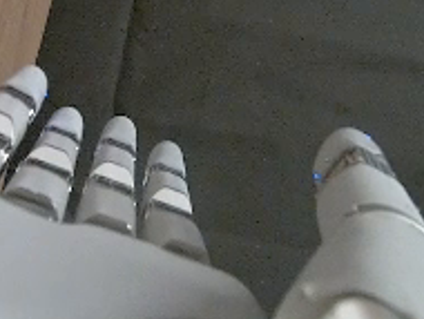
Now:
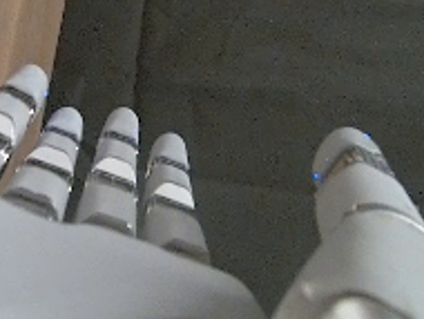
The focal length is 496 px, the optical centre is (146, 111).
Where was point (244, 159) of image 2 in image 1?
[220, 205]
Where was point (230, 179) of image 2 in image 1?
[205, 226]
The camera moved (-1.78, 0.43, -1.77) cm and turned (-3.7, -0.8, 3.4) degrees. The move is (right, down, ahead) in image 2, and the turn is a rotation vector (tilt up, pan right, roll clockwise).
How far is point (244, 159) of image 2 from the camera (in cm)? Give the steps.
Match in image 1: (220, 205)
Lens distortion: small, but non-square pixels can throw off triangulation
Depth by eye ≈ 53.7 cm
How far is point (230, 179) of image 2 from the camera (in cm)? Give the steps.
Match in image 1: (205, 226)
Lens distortion: small, but non-square pixels can throw off triangulation
Depth by eye ≈ 53.7 cm
